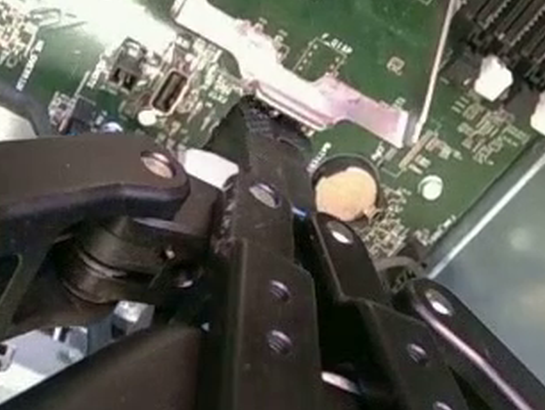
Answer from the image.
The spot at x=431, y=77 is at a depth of 8.1 inches.
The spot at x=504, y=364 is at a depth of 4.5 inches.
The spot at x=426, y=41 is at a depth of 7.9 inches.
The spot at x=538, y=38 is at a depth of 7.8 inches.
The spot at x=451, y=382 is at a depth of 3.8 inches.
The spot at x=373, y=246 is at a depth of 9.5 inches.
